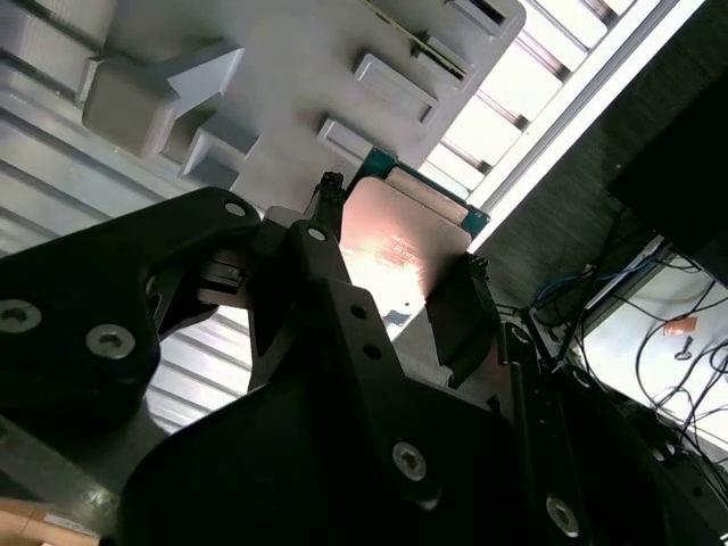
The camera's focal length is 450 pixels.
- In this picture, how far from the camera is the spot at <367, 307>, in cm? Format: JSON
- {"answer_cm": 8.9}
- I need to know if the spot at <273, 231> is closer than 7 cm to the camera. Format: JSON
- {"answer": false}
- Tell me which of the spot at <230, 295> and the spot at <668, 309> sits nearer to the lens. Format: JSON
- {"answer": "spot at <230, 295>"}
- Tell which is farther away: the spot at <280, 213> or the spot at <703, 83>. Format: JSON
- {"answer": "spot at <703, 83>"}
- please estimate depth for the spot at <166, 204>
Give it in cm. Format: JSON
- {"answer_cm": 9.6}
